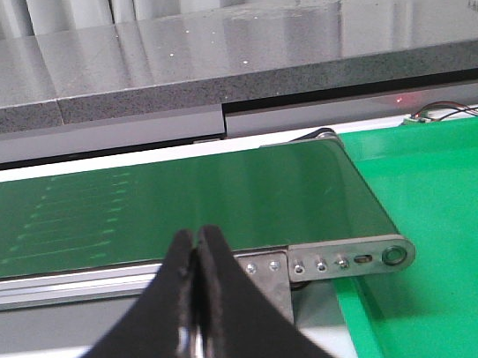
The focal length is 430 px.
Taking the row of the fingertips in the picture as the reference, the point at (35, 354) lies below it.
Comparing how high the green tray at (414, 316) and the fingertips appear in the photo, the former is lower.
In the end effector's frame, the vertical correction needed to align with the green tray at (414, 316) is 15 cm down.
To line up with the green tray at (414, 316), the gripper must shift right.
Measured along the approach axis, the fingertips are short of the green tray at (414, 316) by 15 cm.
